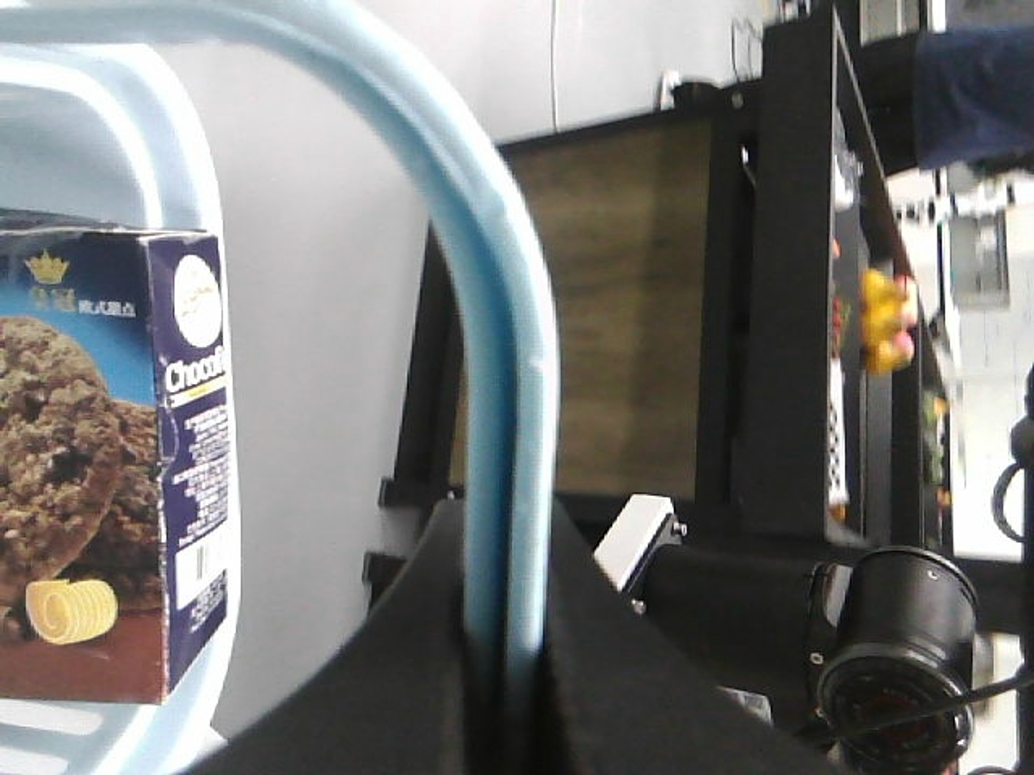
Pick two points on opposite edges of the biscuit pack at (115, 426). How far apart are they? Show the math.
Physical size: about 12.1 cm
Opposite edges: (115, 228), (115, 699)
Apparent size = 699 - 228 = 471 px
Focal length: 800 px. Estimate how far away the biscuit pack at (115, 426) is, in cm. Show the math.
Distance from the camera = focal length * physical size / apparent size = 800 * 12.1 / 471 = 20.6 cm
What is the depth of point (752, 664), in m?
0.374
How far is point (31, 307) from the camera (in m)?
0.196
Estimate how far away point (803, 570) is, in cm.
38.3
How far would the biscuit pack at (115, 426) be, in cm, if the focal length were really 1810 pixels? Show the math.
Distance from the camera = focal length * physical size / apparent size = 1810 * 12.1 / 471 = 46.5 cm
